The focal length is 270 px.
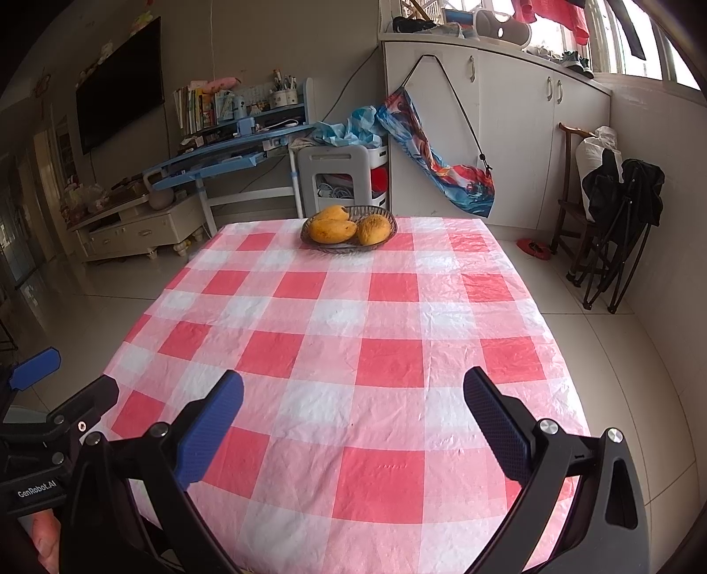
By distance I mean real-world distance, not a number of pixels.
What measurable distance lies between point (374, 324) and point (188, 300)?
245 millimetres

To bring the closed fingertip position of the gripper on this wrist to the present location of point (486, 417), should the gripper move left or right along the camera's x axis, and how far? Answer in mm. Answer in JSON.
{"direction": "right", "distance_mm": 49}

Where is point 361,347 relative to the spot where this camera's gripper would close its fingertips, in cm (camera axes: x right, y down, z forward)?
(0.6, 0.9, 11.3)

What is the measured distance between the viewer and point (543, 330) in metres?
0.23

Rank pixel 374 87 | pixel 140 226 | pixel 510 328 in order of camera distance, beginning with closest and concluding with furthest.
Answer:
1. pixel 510 328
2. pixel 374 87
3. pixel 140 226

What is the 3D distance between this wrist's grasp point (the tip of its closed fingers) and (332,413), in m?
0.08

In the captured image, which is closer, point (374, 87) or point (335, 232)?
point (335, 232)

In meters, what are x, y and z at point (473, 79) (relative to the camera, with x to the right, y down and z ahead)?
(0.495, -0.898, 0.766)

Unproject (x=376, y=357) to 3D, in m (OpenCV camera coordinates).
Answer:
(0.020, 0.052, 0.232)

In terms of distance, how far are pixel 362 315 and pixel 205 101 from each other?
1512 millimetres

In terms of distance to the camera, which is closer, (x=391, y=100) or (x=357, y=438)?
(x=357, y=438)

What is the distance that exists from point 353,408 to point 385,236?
0.25 m

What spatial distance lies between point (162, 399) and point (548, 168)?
4.935ft

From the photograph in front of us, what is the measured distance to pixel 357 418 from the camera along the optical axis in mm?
187

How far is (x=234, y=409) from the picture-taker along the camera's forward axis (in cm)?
9.8

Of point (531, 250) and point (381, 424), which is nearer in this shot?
point (381, 424)

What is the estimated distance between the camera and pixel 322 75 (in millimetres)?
1009

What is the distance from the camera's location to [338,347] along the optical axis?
9.59 inches

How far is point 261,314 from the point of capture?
0.29 meters

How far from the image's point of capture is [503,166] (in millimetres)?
988

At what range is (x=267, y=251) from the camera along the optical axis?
397mm

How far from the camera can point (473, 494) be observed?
12.7 cm

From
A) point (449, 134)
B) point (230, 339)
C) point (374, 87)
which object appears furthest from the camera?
point (374, 87)

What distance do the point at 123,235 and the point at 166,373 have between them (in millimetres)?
1800

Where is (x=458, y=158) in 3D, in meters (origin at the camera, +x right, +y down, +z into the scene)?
(0.454, -0.597, 0.997)

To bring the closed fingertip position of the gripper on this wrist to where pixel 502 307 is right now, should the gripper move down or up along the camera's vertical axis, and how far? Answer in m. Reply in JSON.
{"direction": "up", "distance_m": 0.026}

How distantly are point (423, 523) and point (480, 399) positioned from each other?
0.331ft
